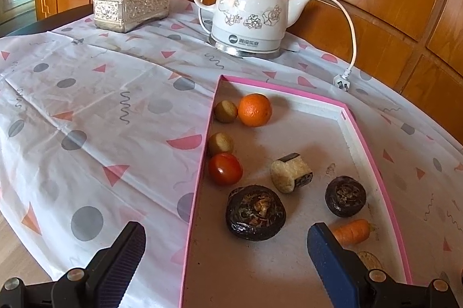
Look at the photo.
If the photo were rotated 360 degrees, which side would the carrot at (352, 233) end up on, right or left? right
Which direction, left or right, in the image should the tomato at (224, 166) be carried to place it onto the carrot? right
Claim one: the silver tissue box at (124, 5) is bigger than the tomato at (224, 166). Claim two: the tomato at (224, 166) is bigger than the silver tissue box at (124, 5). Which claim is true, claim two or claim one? claim one
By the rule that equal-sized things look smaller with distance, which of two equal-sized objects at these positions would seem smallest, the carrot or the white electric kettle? the white electric kettle
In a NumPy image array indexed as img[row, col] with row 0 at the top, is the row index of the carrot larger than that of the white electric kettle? yes
